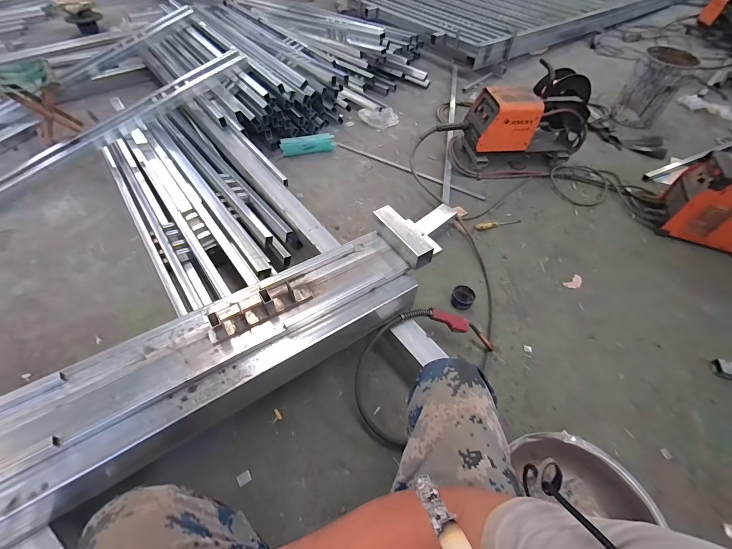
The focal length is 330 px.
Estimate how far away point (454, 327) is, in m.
0.995
